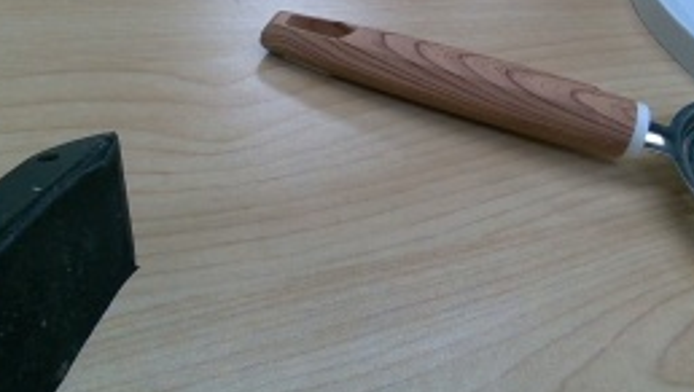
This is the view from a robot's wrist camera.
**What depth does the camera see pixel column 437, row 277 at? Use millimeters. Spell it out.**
one hundred forty-five millimetres

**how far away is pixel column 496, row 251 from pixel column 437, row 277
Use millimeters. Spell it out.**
nineteen millimetres

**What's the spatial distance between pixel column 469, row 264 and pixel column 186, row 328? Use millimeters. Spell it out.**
sixty-nine millimetres

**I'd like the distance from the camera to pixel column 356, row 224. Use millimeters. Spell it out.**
one hundred fifty-two millimetres

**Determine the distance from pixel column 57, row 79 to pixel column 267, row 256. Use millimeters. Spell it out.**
eighty-seven millimetres

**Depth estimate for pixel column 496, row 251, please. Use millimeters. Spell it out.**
one hundred fifty-three millimetres

